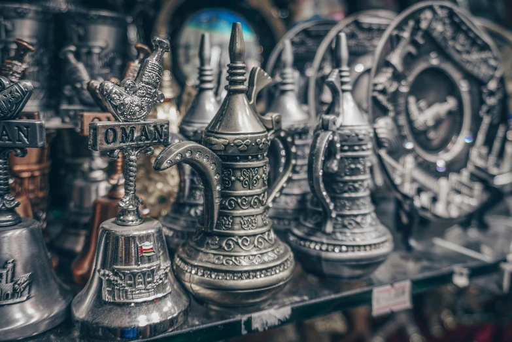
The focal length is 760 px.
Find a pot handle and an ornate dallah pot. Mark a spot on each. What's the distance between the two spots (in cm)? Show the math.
Pot handle: pixel (318, 166), depth ≈ 34.0 cm
Ornate dallah pot: pixel (234, 198), depth ≈ 32.6 cm
Offset in the image plane ≈ 3.9 cm
Depth offset = 34.0 - 32.6 = 1.4 cm
Distance = √(offset in the image plane² + depth offset²) = √(3.9² + 1.4²) = 4.1 cm
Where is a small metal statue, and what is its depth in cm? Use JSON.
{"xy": [131, 236], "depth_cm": 30.8}
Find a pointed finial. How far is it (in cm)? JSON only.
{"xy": [236, 61], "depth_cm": 32.3}
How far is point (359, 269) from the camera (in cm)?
36.0
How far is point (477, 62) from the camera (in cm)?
44.4
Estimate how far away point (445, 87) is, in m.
0.44
